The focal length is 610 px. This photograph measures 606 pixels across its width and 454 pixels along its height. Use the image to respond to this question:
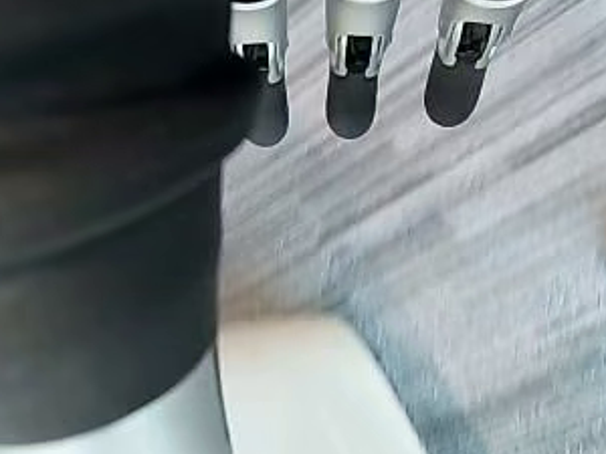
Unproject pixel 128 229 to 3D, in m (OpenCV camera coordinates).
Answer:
(-0.018, 0.000, 0.062)

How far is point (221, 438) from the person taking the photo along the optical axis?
0.083 metres

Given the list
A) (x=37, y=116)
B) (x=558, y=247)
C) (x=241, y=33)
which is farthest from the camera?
(x=558, y=247)

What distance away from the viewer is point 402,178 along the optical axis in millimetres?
596

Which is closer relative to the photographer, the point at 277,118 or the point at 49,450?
the point at 49,450

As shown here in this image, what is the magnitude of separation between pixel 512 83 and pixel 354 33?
17.63 inches

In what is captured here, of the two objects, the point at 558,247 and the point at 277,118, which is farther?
the point at 558,247

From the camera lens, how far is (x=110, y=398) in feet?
0.223

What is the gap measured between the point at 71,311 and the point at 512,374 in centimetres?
54.6

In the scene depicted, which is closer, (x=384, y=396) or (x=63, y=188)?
(x=63, y=188)

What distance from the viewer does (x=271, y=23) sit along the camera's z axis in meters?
0.139

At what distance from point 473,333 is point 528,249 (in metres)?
0.091

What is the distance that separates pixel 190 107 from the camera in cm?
6.1

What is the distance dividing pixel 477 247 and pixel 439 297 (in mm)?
59

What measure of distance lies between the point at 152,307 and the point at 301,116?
0.585 metres

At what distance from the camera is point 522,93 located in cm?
55.1

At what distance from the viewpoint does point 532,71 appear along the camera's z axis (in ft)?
1.799

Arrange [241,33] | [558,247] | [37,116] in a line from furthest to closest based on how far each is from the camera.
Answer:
1. [558,247]
2. [241,33]
3. [37,116]

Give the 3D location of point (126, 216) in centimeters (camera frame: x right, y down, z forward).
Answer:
(-1.7, -0.1, 6.1)

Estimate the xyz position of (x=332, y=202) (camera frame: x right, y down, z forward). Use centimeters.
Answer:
(3.0, -2.4, 62.5)

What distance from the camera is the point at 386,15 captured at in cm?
14.8

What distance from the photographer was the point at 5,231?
5.6 centimetres

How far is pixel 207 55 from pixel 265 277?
597 mm
